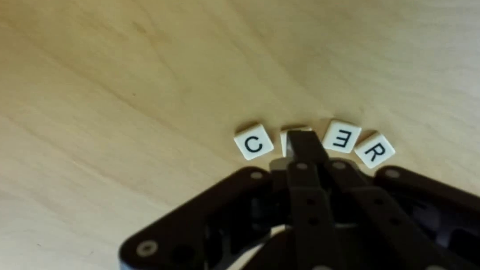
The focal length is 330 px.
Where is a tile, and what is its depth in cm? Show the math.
Location: (253, 142)
Edge pixels: (240, 149), (267, 135)
Size in the image = sqrt((267 - 240)^2 + (149 - 135)^2) = 30 px
Real size: about 1.9 cm
Depth = focal length * real size / size in the image = 330 * 1.9 / 30 = 20.9 cm
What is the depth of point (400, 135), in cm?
19.8
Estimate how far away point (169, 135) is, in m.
0.194
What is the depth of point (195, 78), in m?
0.178
